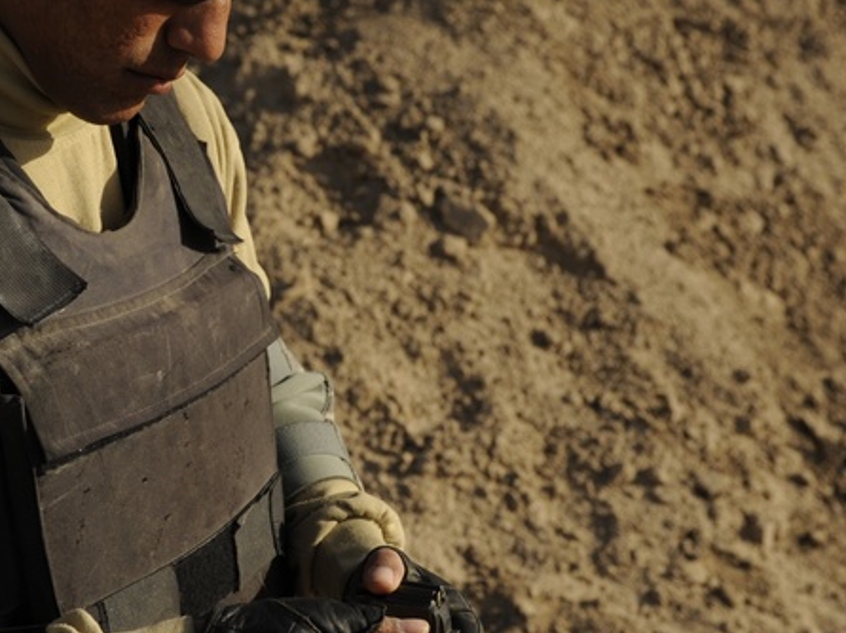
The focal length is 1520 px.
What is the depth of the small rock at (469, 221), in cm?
450.4
